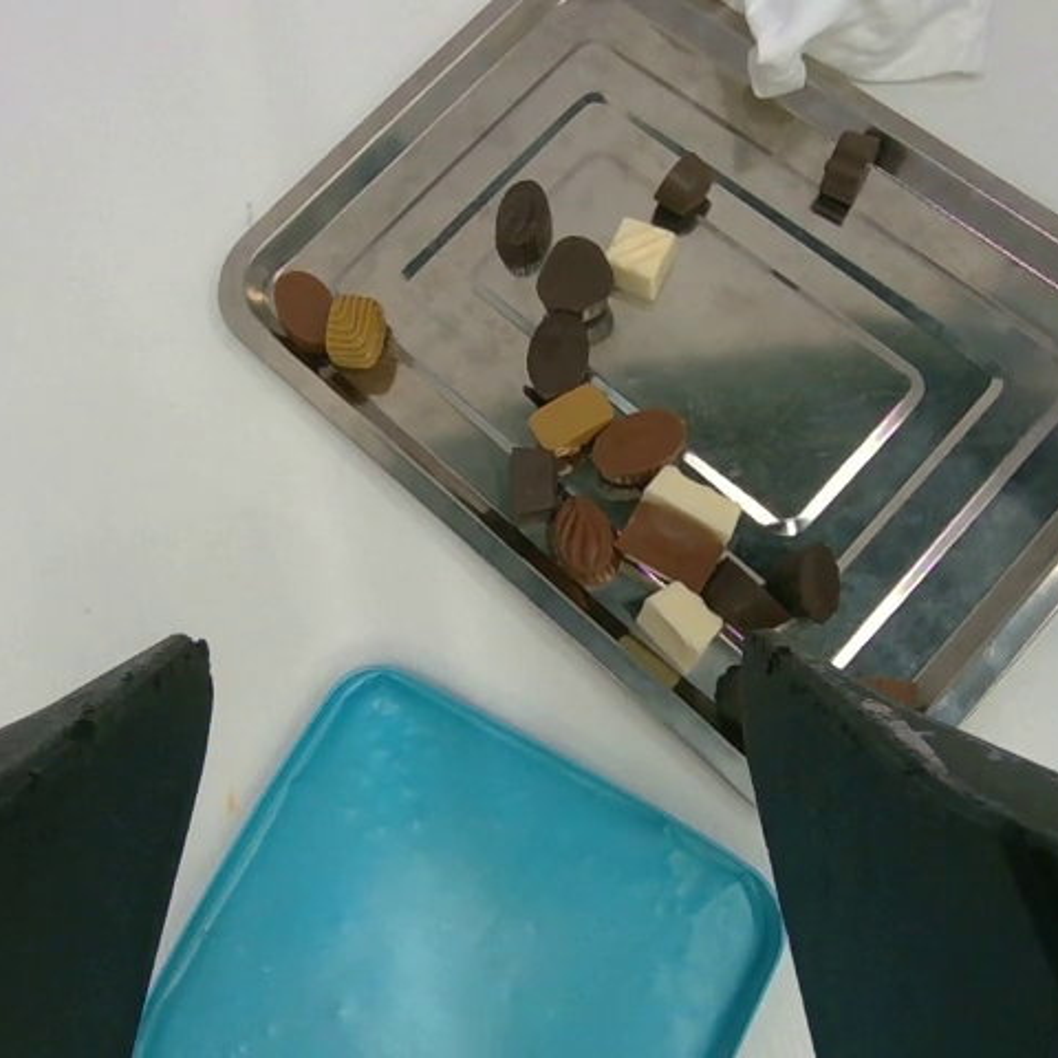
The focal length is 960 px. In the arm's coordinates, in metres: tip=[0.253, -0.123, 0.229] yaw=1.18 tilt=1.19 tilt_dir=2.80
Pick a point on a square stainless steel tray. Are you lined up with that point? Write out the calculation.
Square stainless steel tray: pixel (946, 384)
Where the gripper would land, going straight down: (551, 755)
Error right in the image ≈ 0.160 m
Error up in the image ≈ 0.139 m
Image right, in the arm's axes = (cos(yaw), sin(yaw)) = (cos(1.18), sin(1.18)) = (0.381, 0.925)
Image up, in the arm's axes = (-sin(yaw), cos(yaw)) = (-0.925, 0.381)
Move = error right * image right + error up * image up = 0.160 * (0.381, 0.925) + 0.139 * (-0.925, 0.381) = (-0.068, 0.201) m
Target = tip + move = (0.253, -0.123) + (-0.068, 0.201) = (0.185, 0.078) m
Distance to move = sqrt((-0.068)^2 + 0.201^2) = 0.212 m
Lined up (within 0.02 m)? 0.212 >= 0.02, so no
